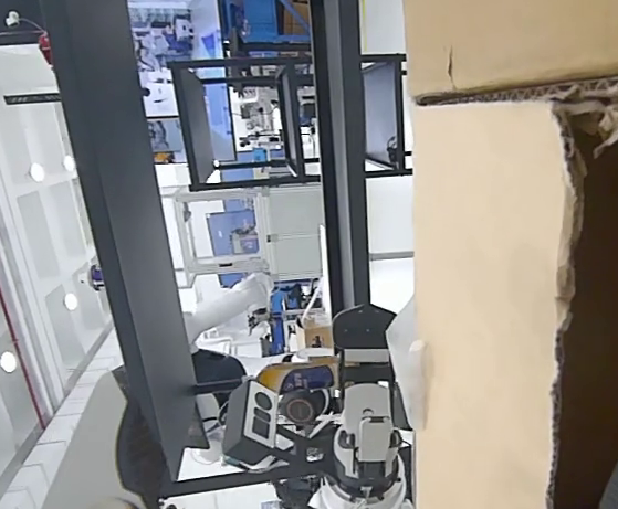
**Question:** If you measured from the camera, would the spot at [112, 293] or the spot at [421, 82] be closer?
**Answer:** spot at [421, 82]

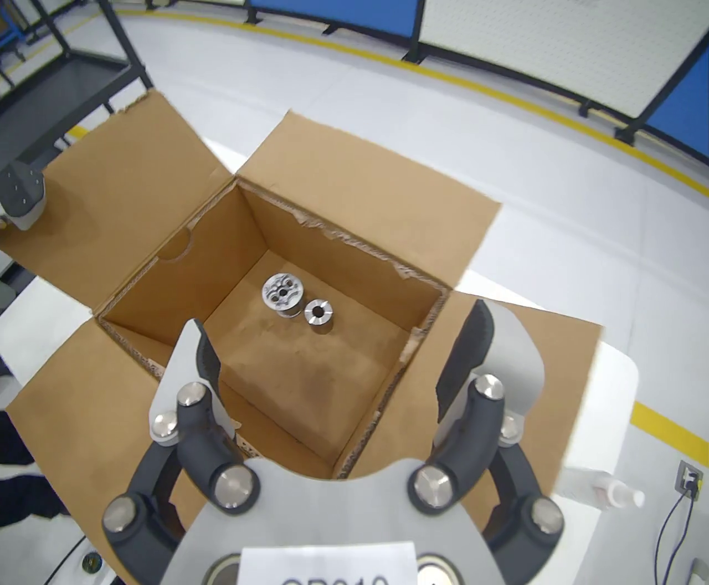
**Question:** If you measured from the camera, would the spot at [308, 68] or the spot at [476, 199] be closer?
**Answer:** spot at [476, 199]

